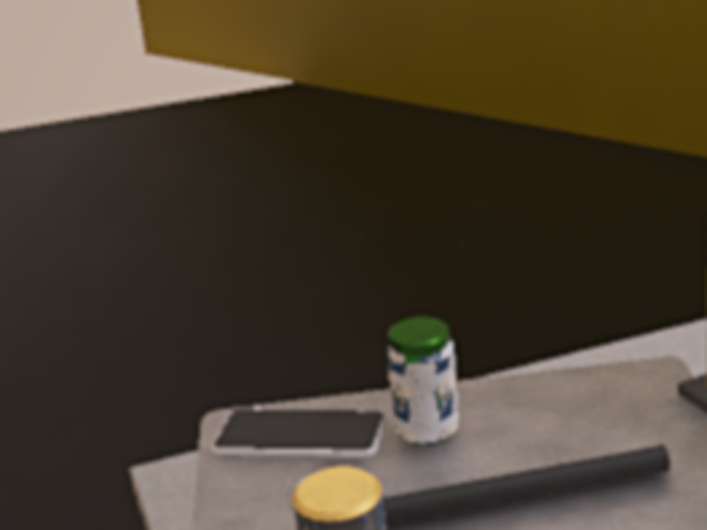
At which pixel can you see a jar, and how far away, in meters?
(421,381), 1.184 meters

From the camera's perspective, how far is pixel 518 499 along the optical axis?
1107 millimetres

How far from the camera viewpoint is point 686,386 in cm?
123.7

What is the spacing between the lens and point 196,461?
1.236 metres

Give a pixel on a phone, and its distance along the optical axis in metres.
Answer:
[301,432], 1.247 metres

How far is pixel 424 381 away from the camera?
1.184 metres

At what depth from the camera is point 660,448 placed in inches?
44.25

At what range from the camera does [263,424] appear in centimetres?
126.9
